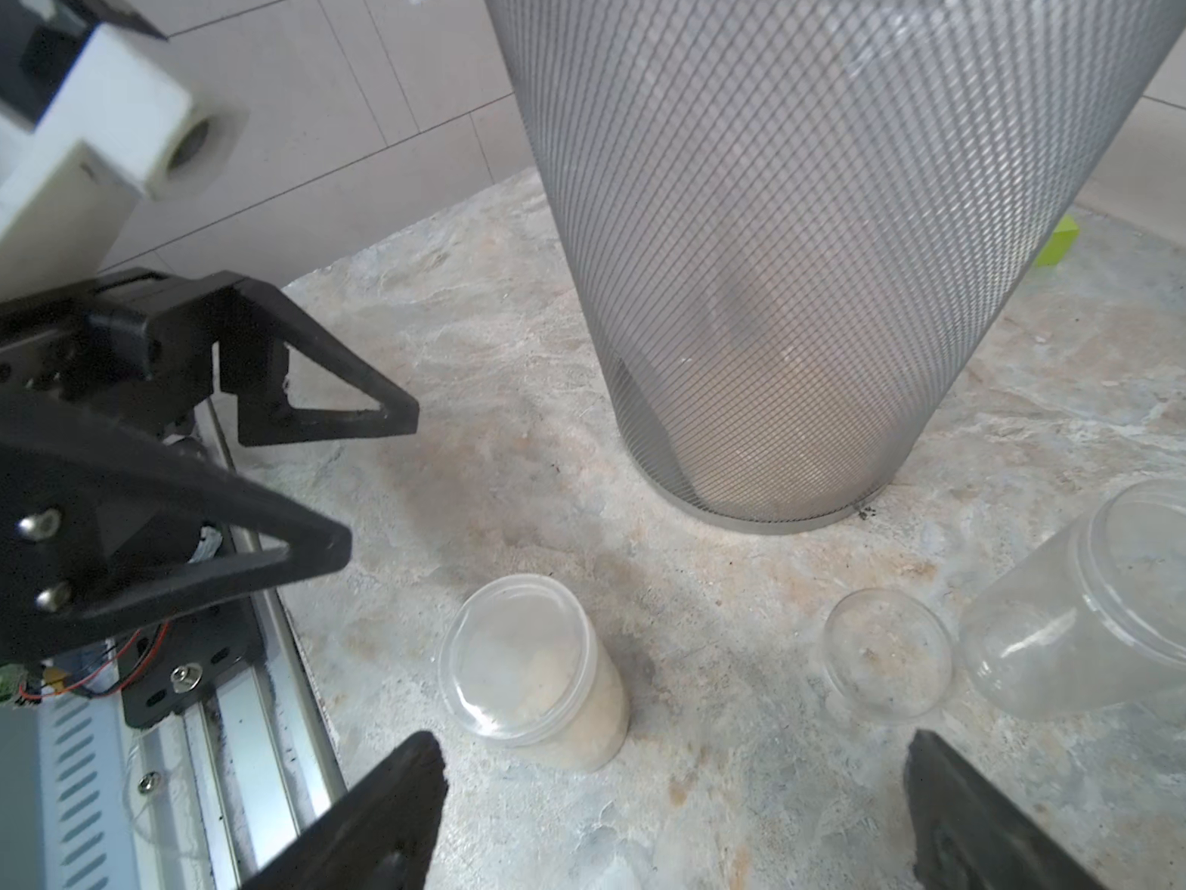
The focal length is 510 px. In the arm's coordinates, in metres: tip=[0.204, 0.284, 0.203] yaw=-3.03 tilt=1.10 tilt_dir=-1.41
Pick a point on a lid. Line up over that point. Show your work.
Lid: pixel (518, 652)
Where the gripper would land: (696, 824)
Error right in the picture ~ -0.061 m
Error up in the picture ~ 0.041 m
Picture right, in the arm's axes = (cos(yaw), sin(yaw)) = (cos(-3.03), sin(-3.03)) = (-0.994, -0.111)
Picture up, in the arm's axes = (-sin(yaw), cos(yaw)) = (0.111, -0.994)
Move = error right * picture right + error up * picture up = -0.061 * (-0.994, -0.111) + 0.041 * (0.111, -0.994) = (0.065, -0.034) m
Target = tip + move = (0.204, 0.284) + (0.065, -0.034) = (0.269, 0.250) m
Distance to move = sqrt(0.065**2 + (-0.034)**2) = 0.073 m
Lined up before moving (within 0.02 m)? 0.073 >= 0.02, so no
